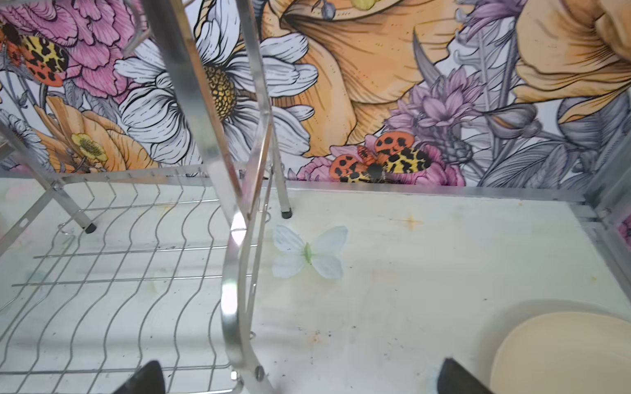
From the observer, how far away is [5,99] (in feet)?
1.53

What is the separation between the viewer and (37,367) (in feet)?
0.87

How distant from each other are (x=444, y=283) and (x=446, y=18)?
271 millimetres

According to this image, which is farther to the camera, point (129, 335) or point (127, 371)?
point (129, 335)

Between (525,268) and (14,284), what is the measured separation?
64.5 centimetres

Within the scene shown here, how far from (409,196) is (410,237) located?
73 mm

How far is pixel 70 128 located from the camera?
487 mm

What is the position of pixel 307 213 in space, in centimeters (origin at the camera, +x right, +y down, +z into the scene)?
(-1.3, 2.5, 40.3)

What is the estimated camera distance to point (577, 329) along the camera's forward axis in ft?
0.82

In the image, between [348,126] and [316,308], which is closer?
[316,308]

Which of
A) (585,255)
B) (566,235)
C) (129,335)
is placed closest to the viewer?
(129,335)

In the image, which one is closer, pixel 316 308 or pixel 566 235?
pixel 316 308

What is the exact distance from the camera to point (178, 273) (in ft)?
1.12

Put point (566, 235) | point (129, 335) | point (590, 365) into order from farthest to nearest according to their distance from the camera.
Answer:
point (566, 235), point (129, 335), point (590, 365)

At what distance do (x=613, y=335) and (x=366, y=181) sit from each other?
0.31 m

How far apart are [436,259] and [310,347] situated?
179mm

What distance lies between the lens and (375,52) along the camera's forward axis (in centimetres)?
34.8

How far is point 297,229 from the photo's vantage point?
0.38 m

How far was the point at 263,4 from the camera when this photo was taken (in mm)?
332

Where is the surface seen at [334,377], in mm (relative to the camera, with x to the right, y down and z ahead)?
(18, 159, 249)

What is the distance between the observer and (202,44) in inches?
14.49

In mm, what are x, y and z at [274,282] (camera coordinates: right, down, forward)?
(-51, 98, 324)

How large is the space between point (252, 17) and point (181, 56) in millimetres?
161
